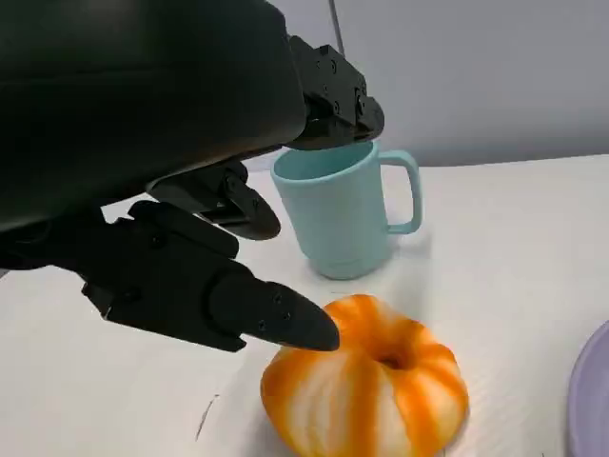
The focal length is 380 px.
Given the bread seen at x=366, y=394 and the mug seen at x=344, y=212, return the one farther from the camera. mug
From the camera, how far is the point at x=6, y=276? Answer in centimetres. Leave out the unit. 47.8
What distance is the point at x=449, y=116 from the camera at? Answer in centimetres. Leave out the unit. 41.7
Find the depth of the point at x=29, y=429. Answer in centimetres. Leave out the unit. 26.6
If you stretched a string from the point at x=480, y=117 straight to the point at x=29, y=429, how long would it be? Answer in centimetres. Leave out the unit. 49.2
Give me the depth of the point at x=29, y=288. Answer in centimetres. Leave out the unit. 43.5
